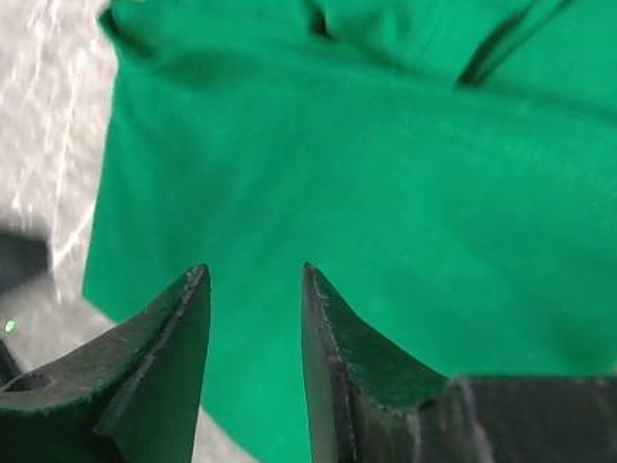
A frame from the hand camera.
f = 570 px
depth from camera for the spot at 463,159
Maybe 18.6 cm.
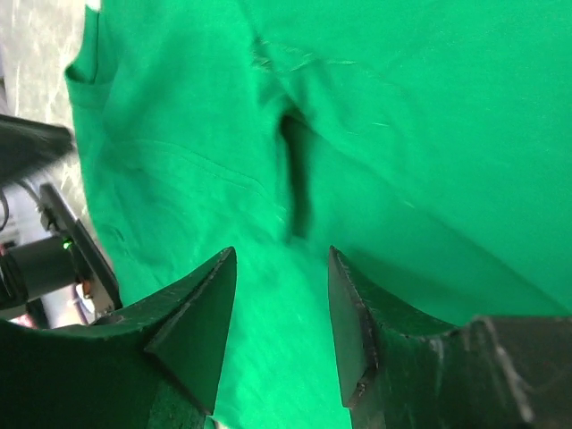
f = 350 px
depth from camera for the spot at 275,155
Maybe 15.5 cm.
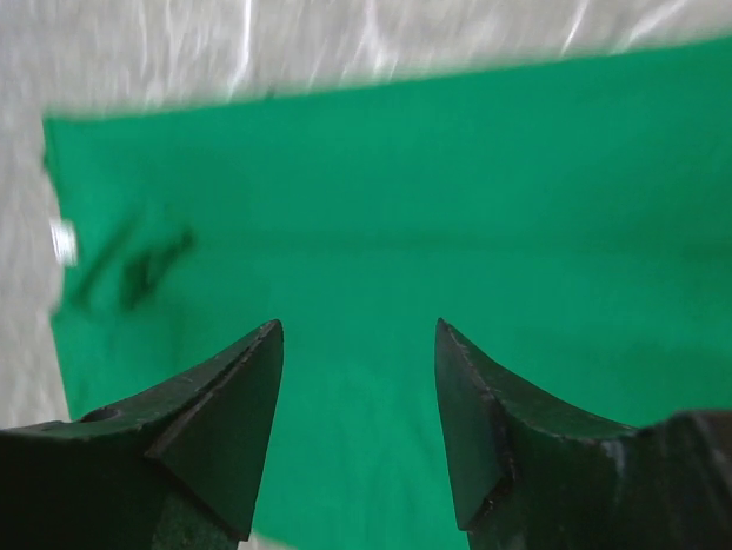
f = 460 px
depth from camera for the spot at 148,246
Maybe 42.2 cm.
